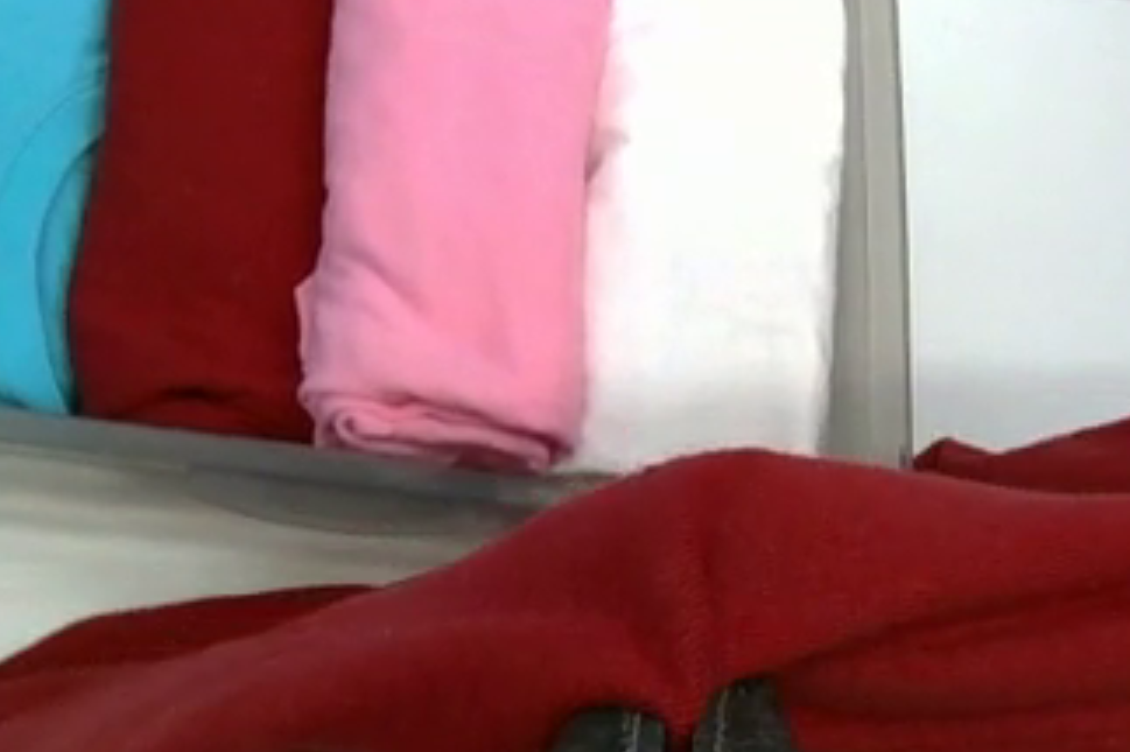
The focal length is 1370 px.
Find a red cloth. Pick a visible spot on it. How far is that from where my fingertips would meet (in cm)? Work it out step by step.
Where the fingertips would meet: at (690, 679), depth ≈ 14.9 cm
Red cloth: at (201, 229), depth ≈ 47.8 cm
Ahead = object depth - fingertip depth = 47.8 - 14.9 = 32.9 cm
Right of the fingertips ≈ -18.5 cm
Down from the fingertips ≈ -12.2 cm
Distance = √(ahead² + right² + down²) = √(32.9² + (-18.5)² + (-12.2)²) = 39.7 cm
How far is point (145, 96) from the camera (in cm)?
48.6
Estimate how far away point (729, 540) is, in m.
0.135
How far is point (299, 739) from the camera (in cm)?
14.0
